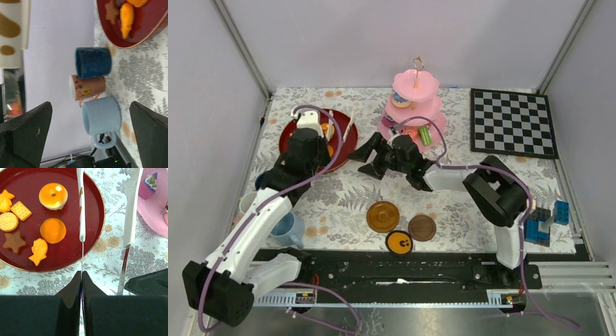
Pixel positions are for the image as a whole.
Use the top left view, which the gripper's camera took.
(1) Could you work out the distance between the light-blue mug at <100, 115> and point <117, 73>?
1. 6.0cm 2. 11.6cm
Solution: 2.
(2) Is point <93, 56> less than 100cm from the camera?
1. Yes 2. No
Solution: 1.
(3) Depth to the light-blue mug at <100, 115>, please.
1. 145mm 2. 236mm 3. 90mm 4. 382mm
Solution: 4.
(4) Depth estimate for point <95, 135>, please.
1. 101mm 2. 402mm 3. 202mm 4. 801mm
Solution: 2.
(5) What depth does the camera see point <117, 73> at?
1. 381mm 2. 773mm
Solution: 1.
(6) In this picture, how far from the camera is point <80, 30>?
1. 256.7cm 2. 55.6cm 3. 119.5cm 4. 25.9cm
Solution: 2.
